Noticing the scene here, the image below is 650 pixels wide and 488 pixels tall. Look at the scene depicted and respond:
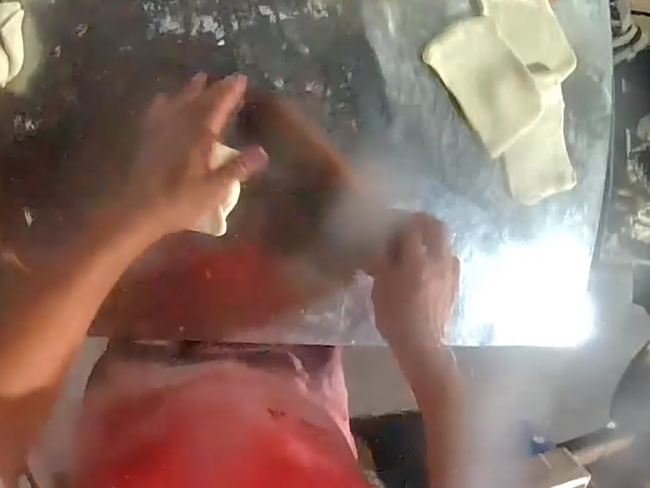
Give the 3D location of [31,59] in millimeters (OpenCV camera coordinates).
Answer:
(-307, -215, 382)

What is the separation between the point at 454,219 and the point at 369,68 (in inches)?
7.92

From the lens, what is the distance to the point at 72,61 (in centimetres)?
39.3

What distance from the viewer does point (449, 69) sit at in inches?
19.10

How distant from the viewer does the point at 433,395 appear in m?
0.415

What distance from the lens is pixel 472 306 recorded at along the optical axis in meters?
0.561

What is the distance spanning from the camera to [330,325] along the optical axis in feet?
1.680

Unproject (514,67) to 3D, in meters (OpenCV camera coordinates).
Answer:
(0.239, -0.223, 0.493)

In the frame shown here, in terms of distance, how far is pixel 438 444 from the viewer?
0.412 meters

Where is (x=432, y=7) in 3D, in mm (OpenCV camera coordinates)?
(134, -284, 473)

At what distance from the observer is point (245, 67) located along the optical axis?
44.0 centimetres

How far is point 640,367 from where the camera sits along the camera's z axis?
165.6 cm

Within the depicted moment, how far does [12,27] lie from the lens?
340 mm
